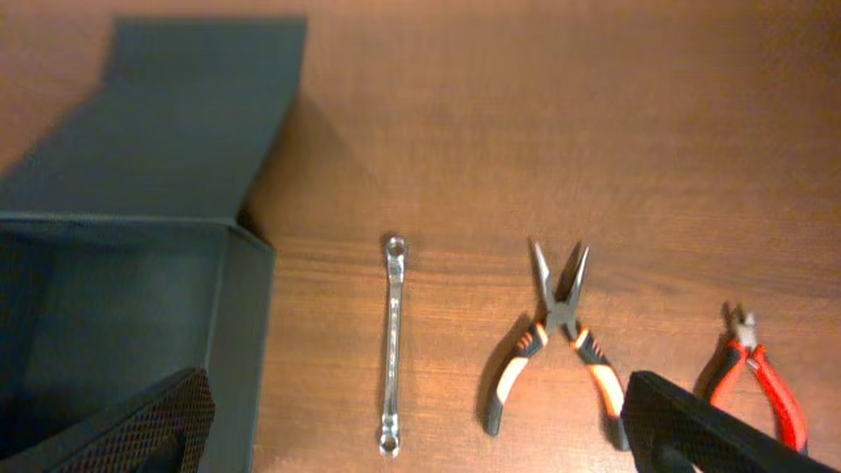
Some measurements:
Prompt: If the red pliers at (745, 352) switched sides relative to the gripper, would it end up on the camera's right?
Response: no

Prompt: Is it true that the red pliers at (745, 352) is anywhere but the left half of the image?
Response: yes

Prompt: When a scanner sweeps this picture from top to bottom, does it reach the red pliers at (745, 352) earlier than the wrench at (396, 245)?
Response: no

